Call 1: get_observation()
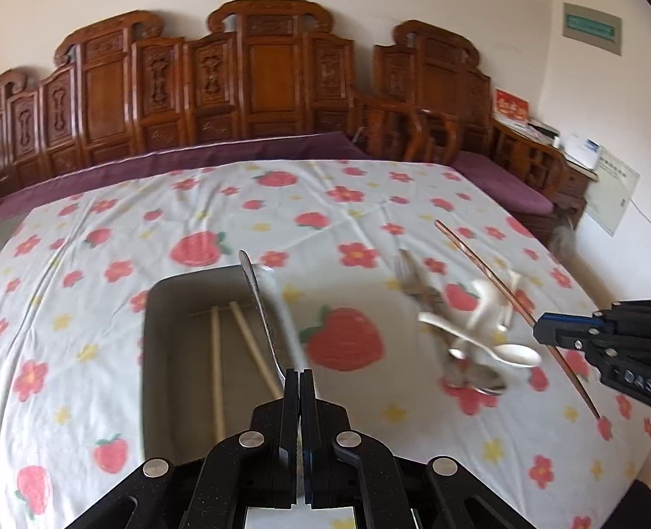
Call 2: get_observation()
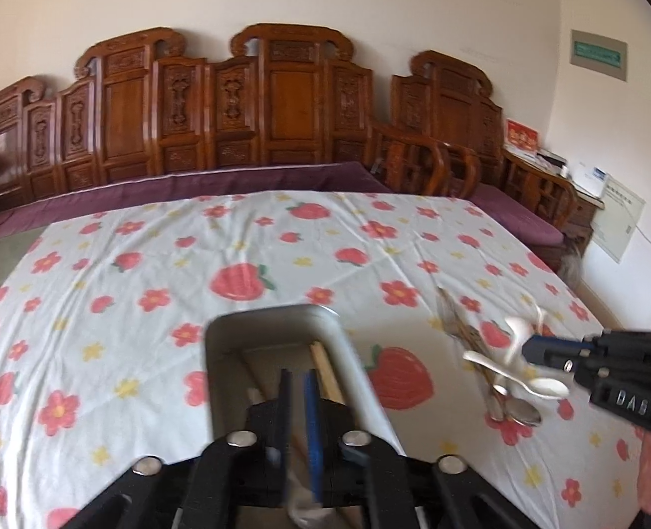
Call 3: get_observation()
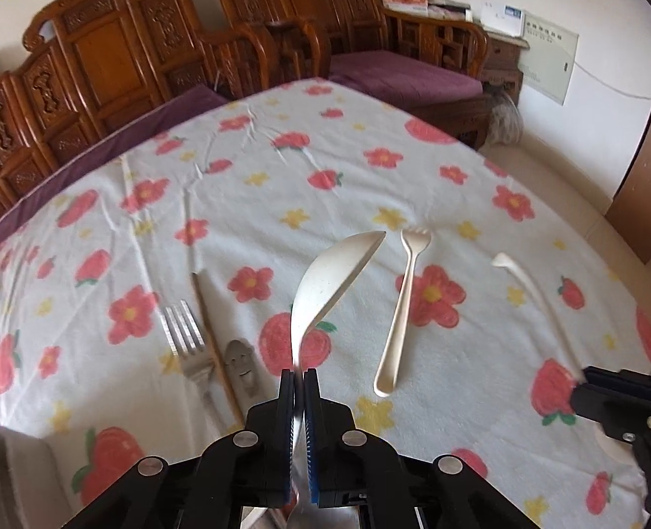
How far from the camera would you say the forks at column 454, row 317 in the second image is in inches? 14.8 inches
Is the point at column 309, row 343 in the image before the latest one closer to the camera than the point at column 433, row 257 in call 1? yes
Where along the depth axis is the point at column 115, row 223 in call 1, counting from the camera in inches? 16.9 inches
